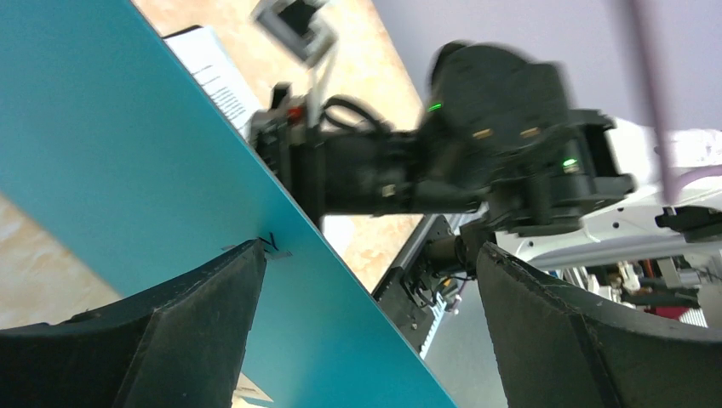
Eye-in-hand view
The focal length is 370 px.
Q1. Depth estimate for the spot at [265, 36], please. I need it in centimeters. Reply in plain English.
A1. Seen from the camera, the spot at [265, 36] lies at a depth of 47.8 cm.

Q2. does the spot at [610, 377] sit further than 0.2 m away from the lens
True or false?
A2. false

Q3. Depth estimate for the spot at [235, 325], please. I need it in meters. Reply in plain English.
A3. Along the camera's viewing axis, the spot at [235, 325] is 0.120 m out.

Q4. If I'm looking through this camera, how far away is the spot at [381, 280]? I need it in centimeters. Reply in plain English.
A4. The camera sees the spot at [381, 280] at a depth of 54.4 cm.

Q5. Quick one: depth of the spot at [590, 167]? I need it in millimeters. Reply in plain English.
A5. The spot at [590, 167] has a depth from the camera of 236 mm.

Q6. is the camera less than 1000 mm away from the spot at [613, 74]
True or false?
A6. true

